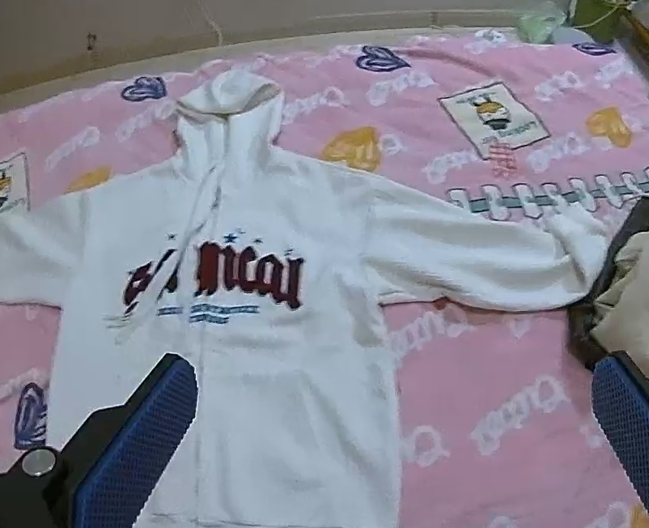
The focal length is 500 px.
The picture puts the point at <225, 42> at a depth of 185.6 centimetres.
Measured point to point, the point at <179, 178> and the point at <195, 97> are 21.1 centimetres apart.
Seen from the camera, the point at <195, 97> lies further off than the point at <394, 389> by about 30.5 centimetres.
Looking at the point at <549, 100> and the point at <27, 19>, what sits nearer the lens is the point at <549, 100>.
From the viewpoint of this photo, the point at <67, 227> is 86.4 centimetres away.
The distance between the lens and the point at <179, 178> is 90.6 centimetres.
